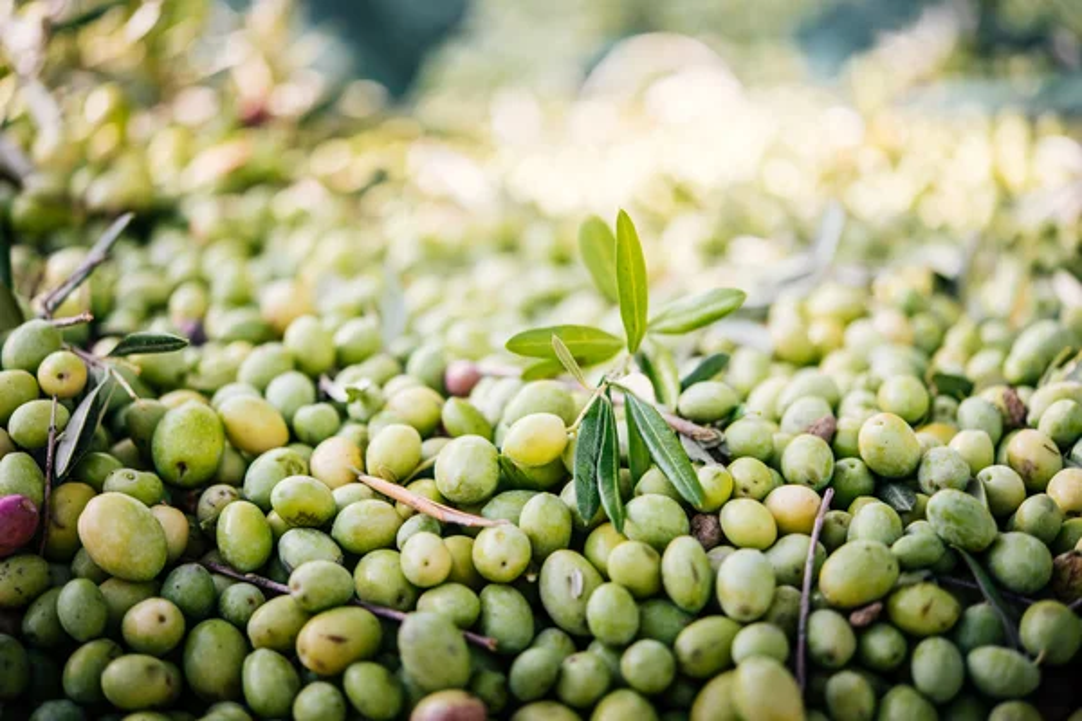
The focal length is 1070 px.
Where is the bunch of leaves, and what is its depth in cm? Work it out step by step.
Location: (626, 355)
Edges: (619, 529), (623, 211)
Span in pixels = √((623 - 619)² + (529 - 211)²) = 318 px
Physical span ≈ 9.0 cm
Distance = focal length · physical span / span in pixels = 1070 · 9.0 / 318 = 30.3 cm
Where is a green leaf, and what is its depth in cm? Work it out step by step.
Location: (632, 282)
Edges: (623, 211), (635, 350)
Span in pixels = √((635 - 623)² + (350 - 211)²) = 140 px
Physical span ≈ 3.9 cm
Distance = focal length · physical span / span in pixels = 1070 · 3.9 / 140 = 29.8 cm
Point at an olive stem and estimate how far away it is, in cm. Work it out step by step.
Location: (352, 601)
Edges: (197, 561), (493, 644)
Span in pixels = √((493 - 197)² + (644 - 561)²) = 307 px
Physical span ≈ 7.4 cm
Distance = focal length · physical span / span in pixels = 1070 · 7.4 / 307 = 25.8 cm
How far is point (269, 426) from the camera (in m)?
0.312
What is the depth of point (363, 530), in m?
0.274
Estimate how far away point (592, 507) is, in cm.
27.2
